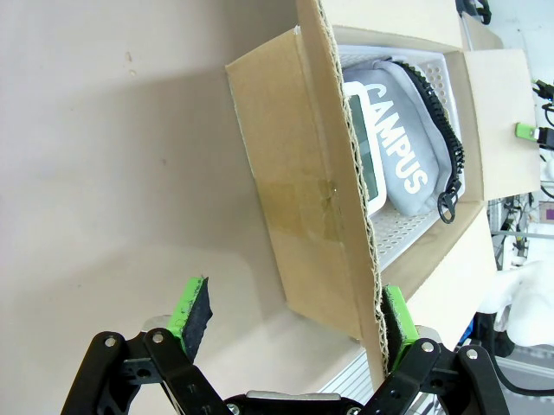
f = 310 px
**I need to know which of the spot at pixel <174, 65> and the spot at pixel <430, 276> is farther from the camera.**
spot at pixel <430, 276>

**how far between the spot at pixel <430, 276> and the spot at pixel <502, 118>
Give it in centimetres. Number only.**
29.3

**What's the z-distance of the spot at pixel <205, 53> from the camera in centimetres? Number only.**
25.3

**Which would the camera see as farther away: the spot at pixel <246, 68> or the spot at pixel <546, 165>?**
spot at pixel <546, 165>

